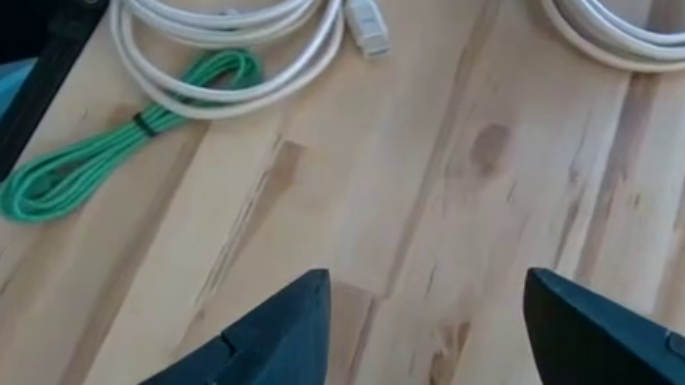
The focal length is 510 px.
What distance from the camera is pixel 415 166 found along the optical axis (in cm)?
28.7

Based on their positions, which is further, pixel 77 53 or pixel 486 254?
pixel 77 53

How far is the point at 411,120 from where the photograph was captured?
0.967 ft

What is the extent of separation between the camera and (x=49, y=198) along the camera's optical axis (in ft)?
0.957

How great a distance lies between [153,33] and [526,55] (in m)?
0.231

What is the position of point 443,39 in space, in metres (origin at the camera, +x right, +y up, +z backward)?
(0.063, 0.094, -0.307)

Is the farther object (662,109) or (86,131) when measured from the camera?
(86,131)

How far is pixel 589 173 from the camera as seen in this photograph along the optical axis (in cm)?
27.6

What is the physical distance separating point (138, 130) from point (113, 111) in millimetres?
27

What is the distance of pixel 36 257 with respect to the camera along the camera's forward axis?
29.5 cm

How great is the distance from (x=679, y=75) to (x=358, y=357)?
9.96 inches

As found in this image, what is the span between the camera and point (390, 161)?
0.289m

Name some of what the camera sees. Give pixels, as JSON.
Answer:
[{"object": "green cable", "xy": [113, 147]}]

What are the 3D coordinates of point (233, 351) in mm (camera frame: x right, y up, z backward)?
(-15, -22, -69)

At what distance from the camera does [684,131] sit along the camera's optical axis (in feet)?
0.911

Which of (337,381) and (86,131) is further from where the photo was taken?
(86,131)

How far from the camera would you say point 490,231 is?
0.897ft

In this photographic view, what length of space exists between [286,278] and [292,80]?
0.113m
